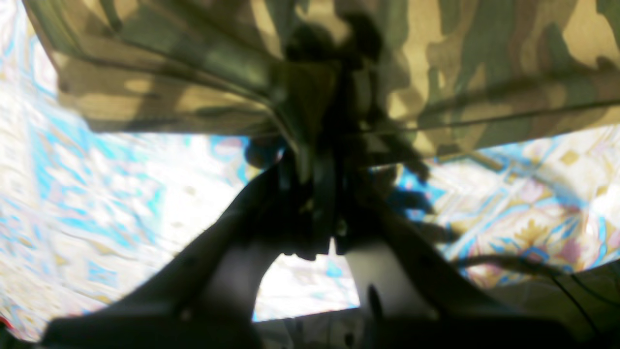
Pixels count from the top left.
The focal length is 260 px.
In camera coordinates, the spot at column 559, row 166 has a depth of 0.127 meters.
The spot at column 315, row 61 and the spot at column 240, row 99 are 0.035 meters apart.
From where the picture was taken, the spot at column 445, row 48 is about 0.102 meters away.
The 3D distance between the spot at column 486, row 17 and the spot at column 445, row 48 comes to 0.018 meters.
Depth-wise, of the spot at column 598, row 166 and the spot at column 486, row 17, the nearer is the spot at column 486, row 17.
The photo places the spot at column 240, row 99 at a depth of 0.113 meters.
